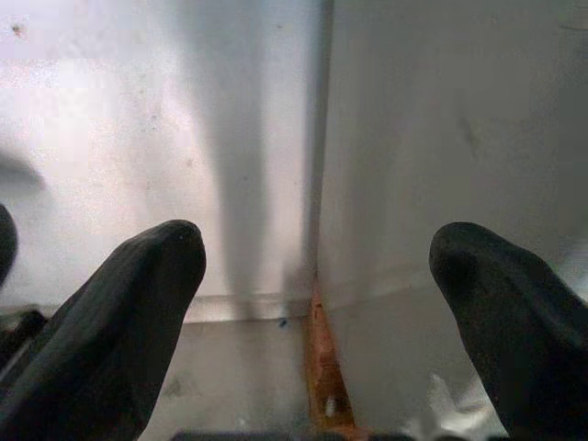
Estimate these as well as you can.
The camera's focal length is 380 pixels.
- more distant: the spot at x=94, y=30 or the spot at x=291, y=193: The spot at x=291, y=193.
- the spot at x=282, y=258 z distance from camera: 80 cm.
- the spot at x=18, y=322 camera distance: 85 cm.
- closer to camera (the spot at x=236, y=109 vs the spot at x=503, y=370): The spot at x=503, y=370.
